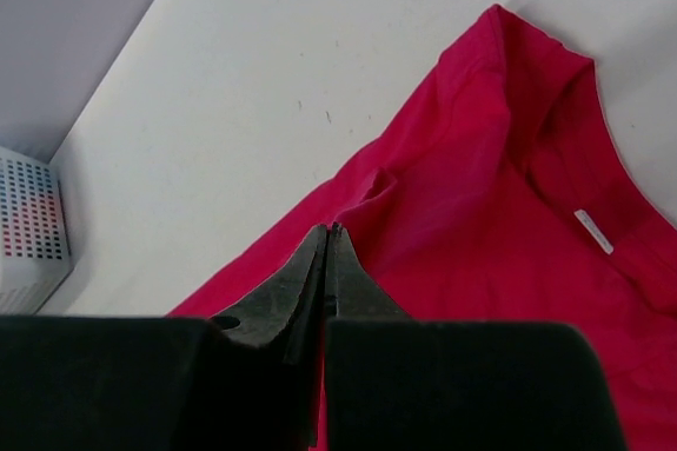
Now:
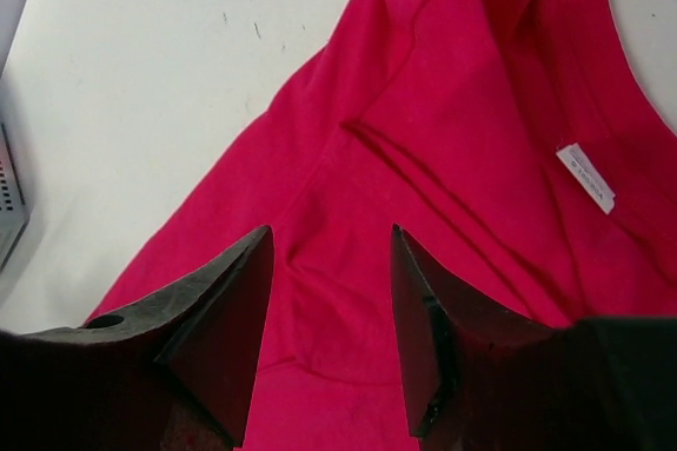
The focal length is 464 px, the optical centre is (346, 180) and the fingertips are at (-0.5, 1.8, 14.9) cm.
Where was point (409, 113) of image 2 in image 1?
[443, 166]
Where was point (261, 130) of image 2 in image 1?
[327, 190]
